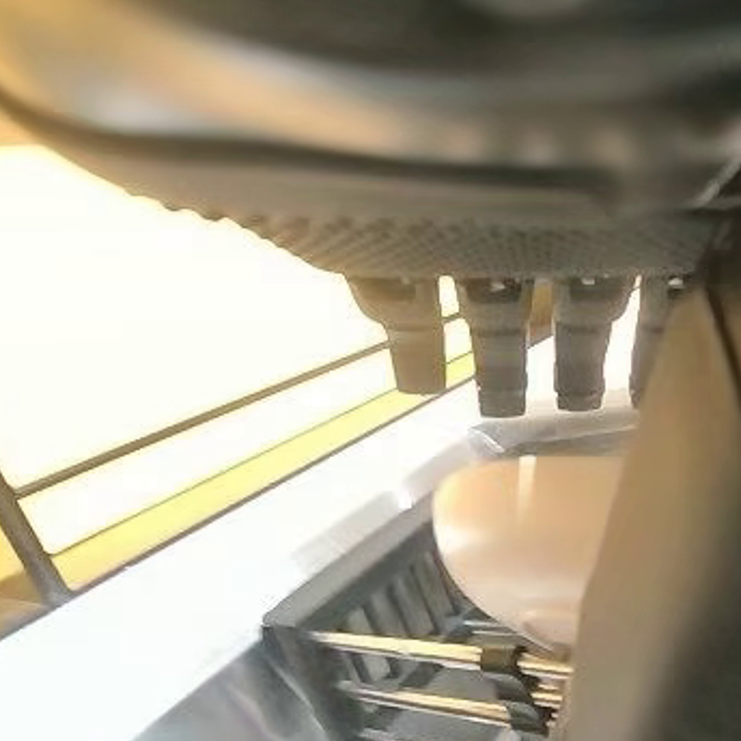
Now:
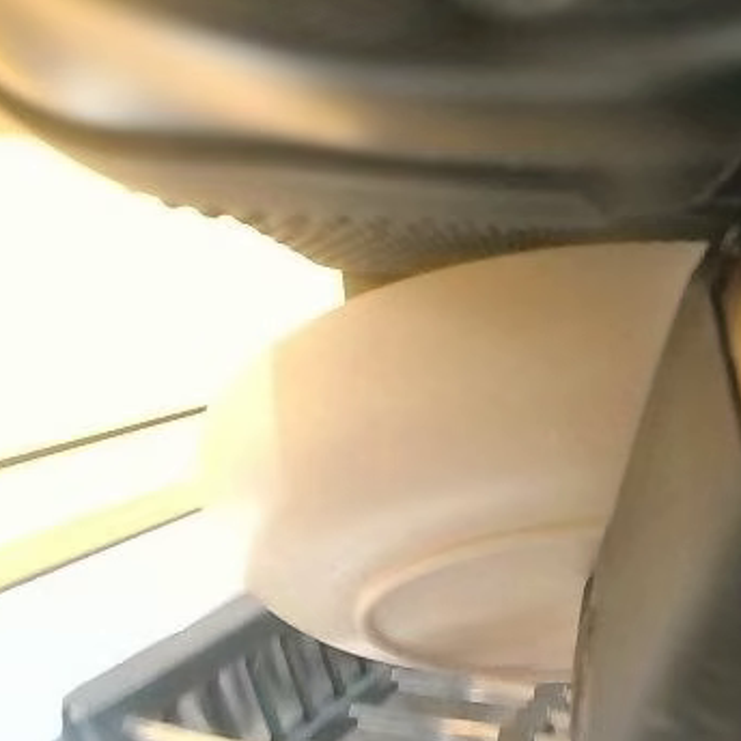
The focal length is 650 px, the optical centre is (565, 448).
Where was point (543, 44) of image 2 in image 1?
on the gripper
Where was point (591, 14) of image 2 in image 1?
on the gripper
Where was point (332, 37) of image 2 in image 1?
on the gripper
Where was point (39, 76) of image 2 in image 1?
on the gripper
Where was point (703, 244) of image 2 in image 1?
on the gripper
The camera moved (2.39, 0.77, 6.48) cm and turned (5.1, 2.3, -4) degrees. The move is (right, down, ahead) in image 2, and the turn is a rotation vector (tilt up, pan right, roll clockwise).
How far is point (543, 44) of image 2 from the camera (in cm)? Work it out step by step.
Match in image 1: it moves with the camera, so can't triangulate
Depth ≈ 4.5 cm
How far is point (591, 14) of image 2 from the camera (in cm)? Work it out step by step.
Match in image 1: it moves with the camera, so can't triangulate
Depth ≈ 4.3 cm
